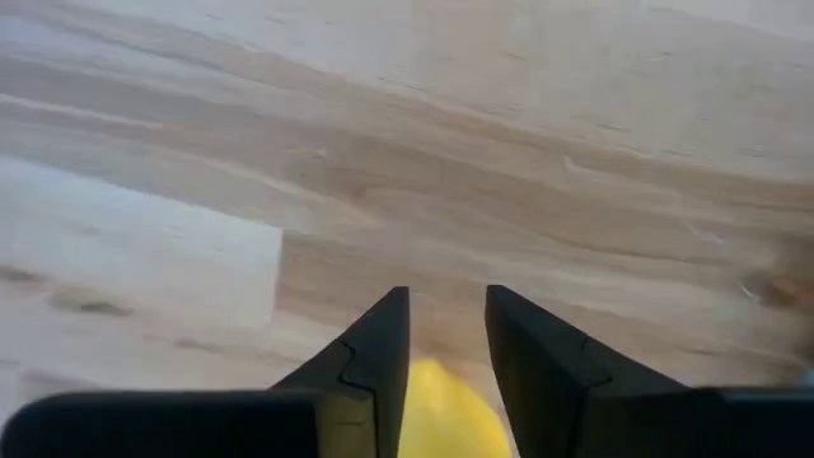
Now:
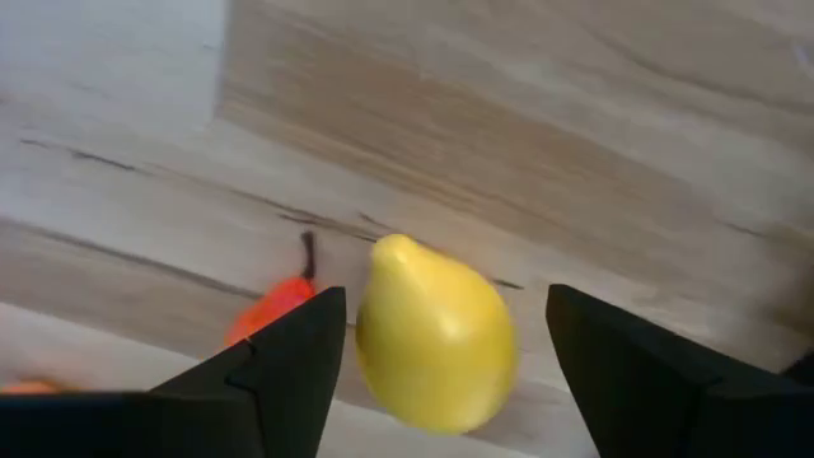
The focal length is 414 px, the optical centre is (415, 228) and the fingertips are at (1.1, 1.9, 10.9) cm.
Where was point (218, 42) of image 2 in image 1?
[274, 262]
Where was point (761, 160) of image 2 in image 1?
[691, 300]
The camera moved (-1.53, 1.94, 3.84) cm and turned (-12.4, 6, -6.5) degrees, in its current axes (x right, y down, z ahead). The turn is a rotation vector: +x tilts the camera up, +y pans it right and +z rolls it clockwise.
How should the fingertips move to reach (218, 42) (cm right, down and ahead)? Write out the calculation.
Same point in image 1: (274, 262)
Lens distortion: small
With the camera's turn undone = (274, 262) rotated by (12.4, -6, 6.5) degrees = (224, 152)
Disparity in y = 152 − 42 = 110 px
Pixels from centre = 152 − 228 = -76 px
Depth = (focal length × move down − pixels from centre × move ahead) / disparity = (414 × 1.94 − (-76) × 3.84) / 110 = (803.16 − (-291.84)) / 110 = 1095 / 110 = 10.0 cm
Right of the camera = (x − centre x) × depth / focal length = (218 − 415) × 10.0 / 414 = -4.8 cm
Down from the camera = (y − centre y) × depth / focal length = (42 − 228) × 10.0 / 414 = -4.5 cm
From the fingertips = (right, down, depth) − fingertips = (-4.8, -4.5, 10.0) − (1.1, 1.9, 10.9) = (-5.9, -6.4, -0.9) cm
If I closed now, would that point be between the fingertips? no
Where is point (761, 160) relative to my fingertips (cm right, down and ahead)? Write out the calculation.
Same point in image 1: (691, 300)
Lens distortion: small
With the camera's turn undone = (691, 300) rotated by (12.4, -6, 6.5) degrees = (623, 234)
Disparity in x = 623 − 761 = -138 px
Pixels from centre = 623 − 415 = 208 px
Depth = (focal length × move right − pixels from centre × move ahead) / disparity = (414 × (-1.53) − 208 × 3.84) / (-138) = (-633.42 − 798.72) / (-138) = -1432.14 / (-138) = 10.4 cm
Right of the camera = (x − centre x) × depth / focal length = (761 − 415) × 10.4 / 414 = 8.7 cm
Down from the camera = (y − centre y) × depth / focal length = (160 − 228) × 10.4 / 414 = -1.7 cm
From the fingertips = (right, down, depth) − fingertips = (8.7, -1.7, 10.4) − (1.1, 1.9, 10.9) = (7.6, -3.6, -0.5) cm
If I closed now, would that point be between the fingertips? no
